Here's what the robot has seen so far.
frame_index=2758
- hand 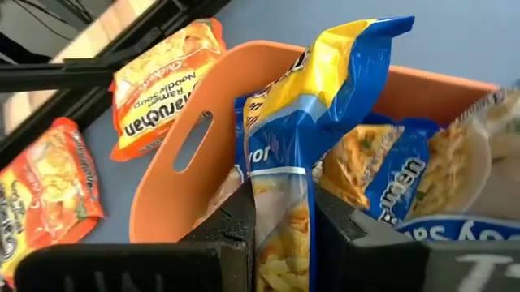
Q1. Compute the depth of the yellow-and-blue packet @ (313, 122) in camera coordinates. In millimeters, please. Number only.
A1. 77

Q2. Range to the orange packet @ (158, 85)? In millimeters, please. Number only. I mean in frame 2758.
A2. 252

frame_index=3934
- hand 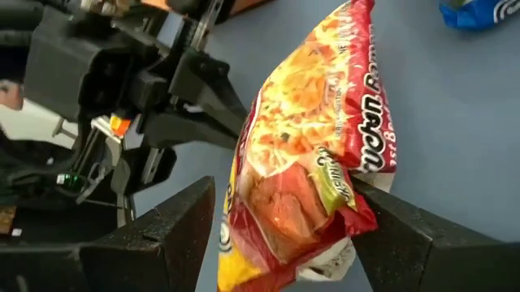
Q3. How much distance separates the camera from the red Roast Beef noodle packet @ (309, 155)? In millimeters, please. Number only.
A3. 97

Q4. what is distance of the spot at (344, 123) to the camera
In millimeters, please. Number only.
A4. 98

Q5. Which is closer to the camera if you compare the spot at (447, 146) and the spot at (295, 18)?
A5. spot at (447, 146)

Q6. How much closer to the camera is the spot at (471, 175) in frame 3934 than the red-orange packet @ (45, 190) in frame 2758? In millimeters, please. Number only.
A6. 162

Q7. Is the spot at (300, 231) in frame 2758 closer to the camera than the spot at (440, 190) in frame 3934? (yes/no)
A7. yes

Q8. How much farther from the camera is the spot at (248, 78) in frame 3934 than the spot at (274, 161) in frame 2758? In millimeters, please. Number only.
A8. 164

